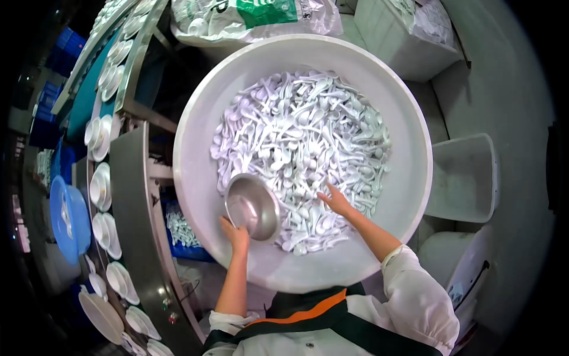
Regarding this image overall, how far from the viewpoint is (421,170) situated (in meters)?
0.49

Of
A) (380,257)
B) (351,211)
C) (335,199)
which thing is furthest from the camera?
(335,199)

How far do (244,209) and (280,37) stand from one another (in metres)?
0.66

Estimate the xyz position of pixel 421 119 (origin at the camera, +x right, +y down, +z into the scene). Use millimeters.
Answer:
(485, -172, 485)

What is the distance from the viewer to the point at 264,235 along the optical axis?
2.073 ft

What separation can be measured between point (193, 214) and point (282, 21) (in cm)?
74.5

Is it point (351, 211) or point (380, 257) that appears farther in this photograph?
point (351, 211)

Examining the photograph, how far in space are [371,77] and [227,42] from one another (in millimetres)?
587

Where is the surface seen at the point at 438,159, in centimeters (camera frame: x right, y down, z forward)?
(122.9, -6.9, 104.6)

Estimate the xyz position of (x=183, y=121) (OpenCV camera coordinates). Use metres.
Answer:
(-0.329, -0.154, 0.529)

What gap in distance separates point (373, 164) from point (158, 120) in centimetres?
89.1

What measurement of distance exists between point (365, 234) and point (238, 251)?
0.34 meters

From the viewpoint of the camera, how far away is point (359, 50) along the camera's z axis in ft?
1.70

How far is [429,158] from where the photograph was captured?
470mm

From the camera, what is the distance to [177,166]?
0.52 meters

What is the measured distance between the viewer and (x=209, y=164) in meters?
0.69

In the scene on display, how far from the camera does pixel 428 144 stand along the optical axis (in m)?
0.48

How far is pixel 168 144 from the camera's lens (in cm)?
74.0

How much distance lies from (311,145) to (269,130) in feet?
0.59

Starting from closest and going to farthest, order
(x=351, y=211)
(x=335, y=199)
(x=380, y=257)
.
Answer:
(x=380, y=257) → (x=351, y=211) → (x=335, y=199)

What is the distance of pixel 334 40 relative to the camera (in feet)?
1.72

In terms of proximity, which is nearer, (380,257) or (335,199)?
(380,257)
